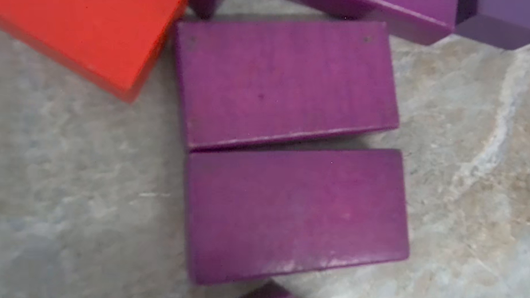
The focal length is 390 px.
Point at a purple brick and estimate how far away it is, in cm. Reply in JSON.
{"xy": [275, 82], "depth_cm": 9.8}
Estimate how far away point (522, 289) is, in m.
0.134
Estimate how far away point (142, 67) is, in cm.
8.8
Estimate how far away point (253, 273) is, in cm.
9.2
